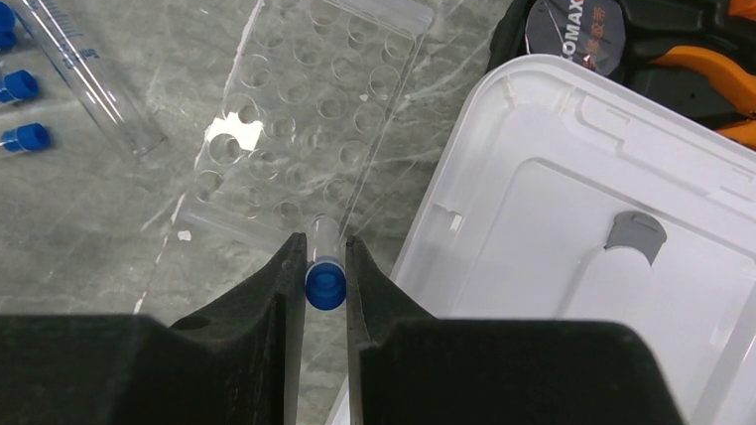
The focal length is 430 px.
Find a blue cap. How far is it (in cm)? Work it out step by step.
Location: (324, 278)
Endpoints: (325, 261), (325, 310)
Size in the image = 310 - 261 = 49 px
True size: about 1.4 cm
Depth = focal length * true size / size in the image = 430 * 1.4 / 49 = 12.3 cm
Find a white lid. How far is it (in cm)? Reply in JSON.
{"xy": [570, 154], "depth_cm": 19.9}
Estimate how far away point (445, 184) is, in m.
0.192
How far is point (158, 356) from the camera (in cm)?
3.7
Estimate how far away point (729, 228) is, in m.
0.213
